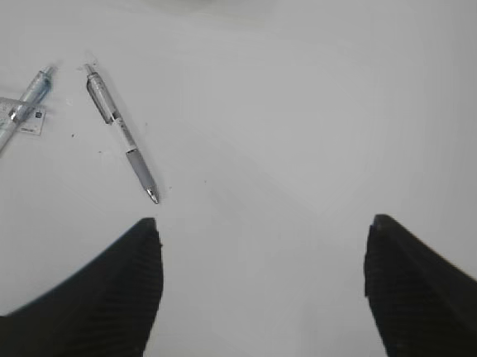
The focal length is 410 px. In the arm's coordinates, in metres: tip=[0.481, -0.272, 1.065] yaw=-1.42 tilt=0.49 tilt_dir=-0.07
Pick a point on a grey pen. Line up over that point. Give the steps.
Grey pen: at (96, 88)
Where the gripper would land: (225, 184)
Error right in the picture ≈ -0.121 m
Error up in the picture ≈ 0.093 m
Picture right, in the arm's axes = (cos(yaw), sin(yaw)) = (cos(-1.42), sin(-1.42)) = (0.150, -0.989)
Picture up, in the arm's axes = (-sin(yaw), cos(yaw)) = (0.989, 0.150)
Move = error right × picture right + error up × picture up = -0.121 × (0.150, -0.989) + 0.093 × (0.989, 0.150) = (0.074, 0.134) m
Target = tip + move = (0.481, -0.272) + (0.074, 0.134) = (0.555, -0.138) m
Length of the move = √(0.074² + 0.134²) = 0.153 m
Already lined up (within 0.02 m)? 0.153 ≥ 0.02, so no
